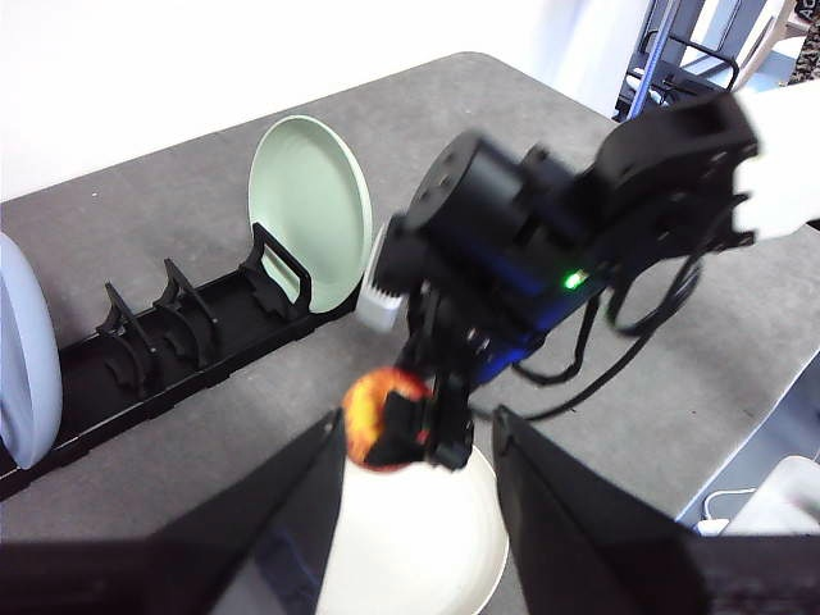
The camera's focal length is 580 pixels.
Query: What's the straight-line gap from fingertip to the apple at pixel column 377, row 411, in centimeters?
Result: about 22.5 centimeters
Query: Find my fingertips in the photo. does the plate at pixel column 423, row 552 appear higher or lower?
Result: lower
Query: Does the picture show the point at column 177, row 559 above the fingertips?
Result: no
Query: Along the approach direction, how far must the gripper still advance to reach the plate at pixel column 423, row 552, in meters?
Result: about 0.264 meters
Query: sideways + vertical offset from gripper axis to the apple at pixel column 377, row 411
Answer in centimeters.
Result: 2.6 centimeters left / 11.1 centimeters down
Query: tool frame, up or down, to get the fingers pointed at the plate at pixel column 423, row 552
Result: down
